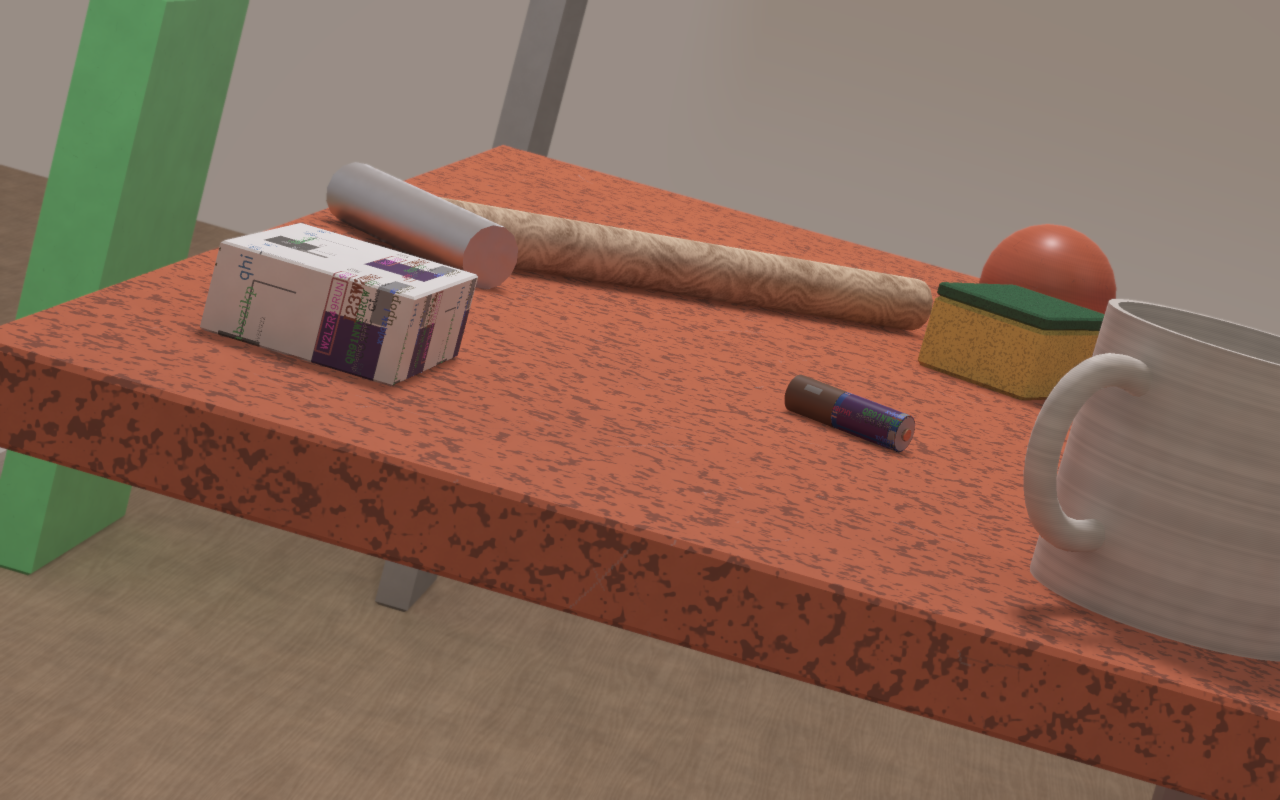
From the camera, how far is the hammer at column 613, row 254 in metres? Roughly is fine.
Answer:
1.3
please estimate depth for the box at column 338, row 302
I need it in metres. Roughly is fine.
Answer:
1.0
The sponge at column 1007, row 338 is less than 3 meters from camera, true?
Answer:
Yes
What distance is point column 1087, row 320 from the camera at in metres? Roughly is fine.
Answer:
1.3
How far away from the viewer does point column 468, row 178 sit in metres? Roughly is fine.
Answer:
1.6
how far is the box at column 338, row 302 from the sponge at column 1007, row 338 in real life
I need it in metres. Roughly is fine.
Answer:
0.4
What's the camera's distance to the battery at column 849, row 413 in metres? Roughly is fine.
Answer:
1.1
